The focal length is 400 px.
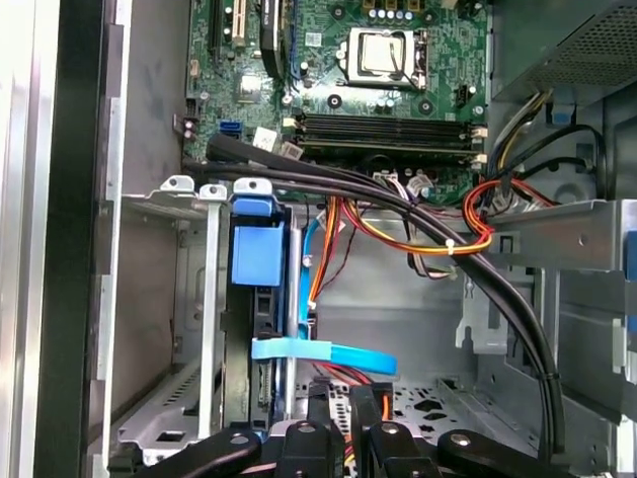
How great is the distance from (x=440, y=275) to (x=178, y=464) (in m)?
0.244

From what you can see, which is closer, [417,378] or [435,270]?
[435,270]

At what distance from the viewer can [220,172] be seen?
0.866 ft

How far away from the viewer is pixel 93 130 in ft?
0.538

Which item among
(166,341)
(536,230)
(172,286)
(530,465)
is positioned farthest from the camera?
(172,286)

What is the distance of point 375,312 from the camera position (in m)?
0.338

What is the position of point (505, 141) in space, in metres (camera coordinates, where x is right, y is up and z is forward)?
(0.149, 0.078, 0.318)

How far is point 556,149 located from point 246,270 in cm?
30.0

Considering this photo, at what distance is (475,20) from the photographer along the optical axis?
0.335 meters

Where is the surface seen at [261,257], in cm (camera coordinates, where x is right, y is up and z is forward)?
(-2.6, -0.8, 18.1)

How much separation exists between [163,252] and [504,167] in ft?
0.893

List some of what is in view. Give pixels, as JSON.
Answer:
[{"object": "orange wires", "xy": [430, 248]}]

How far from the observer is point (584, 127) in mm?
288

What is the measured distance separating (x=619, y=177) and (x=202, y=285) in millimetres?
352

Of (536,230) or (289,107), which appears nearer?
(536,230)

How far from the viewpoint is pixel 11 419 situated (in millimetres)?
331

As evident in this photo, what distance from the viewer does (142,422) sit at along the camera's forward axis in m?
0.197

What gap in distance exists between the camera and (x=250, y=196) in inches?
7.20
